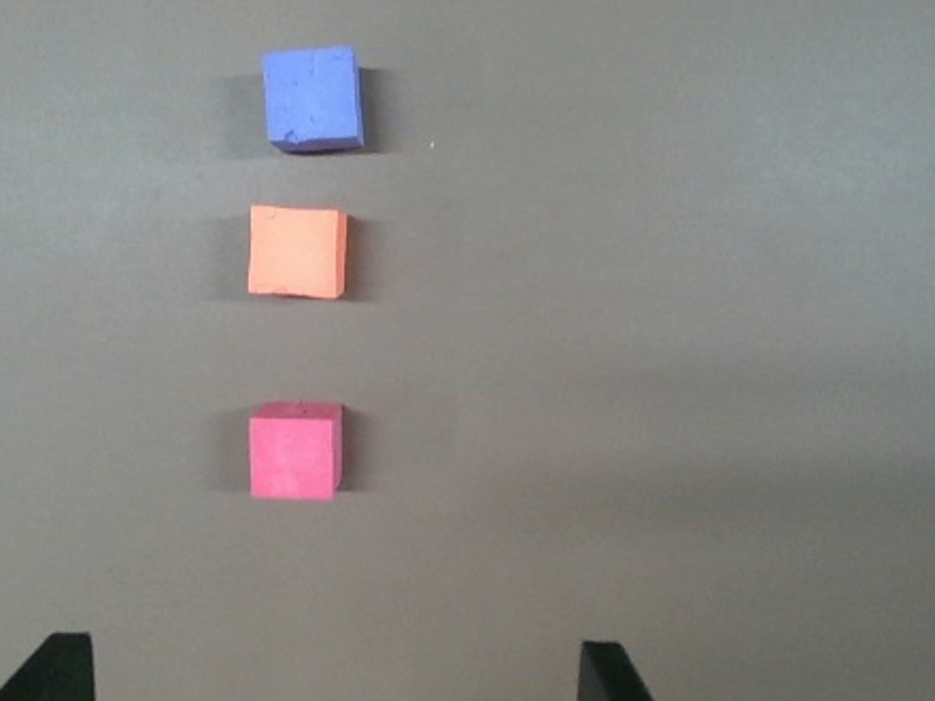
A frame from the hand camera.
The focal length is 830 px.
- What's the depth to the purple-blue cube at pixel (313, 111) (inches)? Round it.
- approximately 22 in
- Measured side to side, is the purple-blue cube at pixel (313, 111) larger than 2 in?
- yep
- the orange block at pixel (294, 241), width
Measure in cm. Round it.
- approximately 6 cm
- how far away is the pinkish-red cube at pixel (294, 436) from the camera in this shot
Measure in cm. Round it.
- approximately 58 cm
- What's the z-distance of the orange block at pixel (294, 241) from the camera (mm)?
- approximately 556 mm
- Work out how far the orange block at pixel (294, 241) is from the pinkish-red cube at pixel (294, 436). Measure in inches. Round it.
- approximately 5 in
